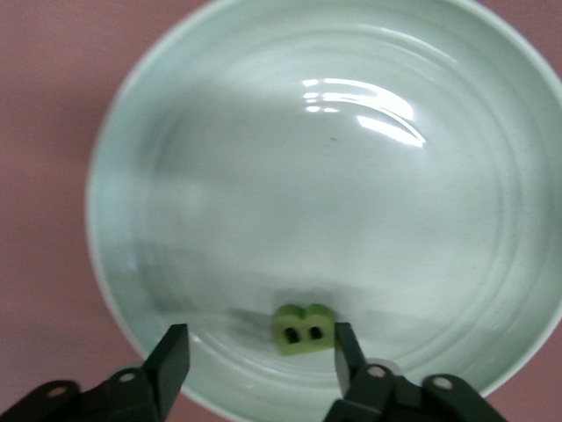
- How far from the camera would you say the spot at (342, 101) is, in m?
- ~0.139 metres.
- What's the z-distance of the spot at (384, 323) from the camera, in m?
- ~0.167 metres.
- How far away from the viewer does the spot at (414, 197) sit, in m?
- ~0.148 metres.
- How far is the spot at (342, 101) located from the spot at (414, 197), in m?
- ~0.052 metres.
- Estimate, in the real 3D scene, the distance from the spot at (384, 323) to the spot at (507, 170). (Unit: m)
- ~0.088 metres.
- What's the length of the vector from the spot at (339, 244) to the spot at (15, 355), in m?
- ~0.196 metres.
